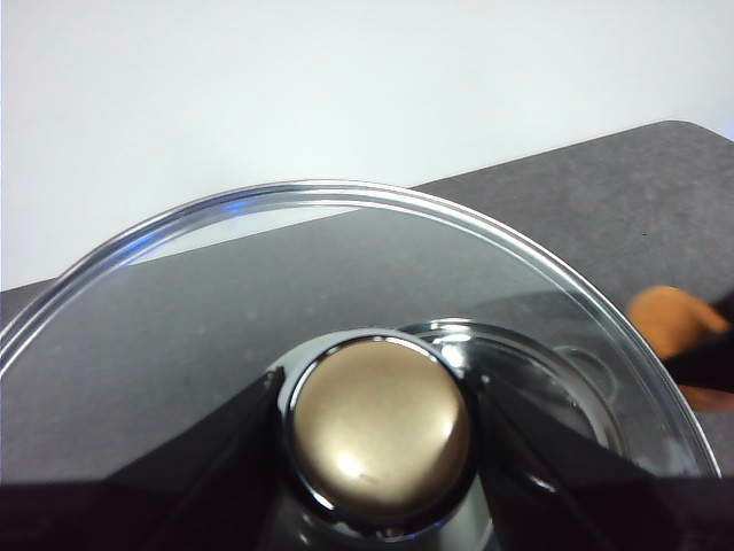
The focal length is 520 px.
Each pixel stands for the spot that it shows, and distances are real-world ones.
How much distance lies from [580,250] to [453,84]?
0.33 metres

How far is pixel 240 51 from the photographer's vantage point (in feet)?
2.23

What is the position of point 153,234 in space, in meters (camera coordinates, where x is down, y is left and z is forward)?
(-0.016, 0.086, 0.203)

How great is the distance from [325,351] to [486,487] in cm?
4.4

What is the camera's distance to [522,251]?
215 millimetres

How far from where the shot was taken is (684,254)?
77.0 centimetres

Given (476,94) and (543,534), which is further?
(476,94)

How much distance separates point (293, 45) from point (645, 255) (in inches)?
22.95

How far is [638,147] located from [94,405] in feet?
3.33

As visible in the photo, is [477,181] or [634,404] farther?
[477,181]

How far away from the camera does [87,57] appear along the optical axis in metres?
0.62

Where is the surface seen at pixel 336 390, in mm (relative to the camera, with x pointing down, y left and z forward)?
(24, 8, 109)

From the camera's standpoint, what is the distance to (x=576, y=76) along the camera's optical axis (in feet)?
2.96

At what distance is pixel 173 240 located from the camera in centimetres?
20.8

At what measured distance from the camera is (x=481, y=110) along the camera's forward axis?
872 mm

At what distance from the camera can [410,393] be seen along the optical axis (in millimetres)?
109

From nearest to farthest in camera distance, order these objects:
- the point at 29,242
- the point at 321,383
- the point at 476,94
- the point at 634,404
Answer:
the point at 321,383 < the point at 634,404 < the point at 29,242 < the point at 476,94
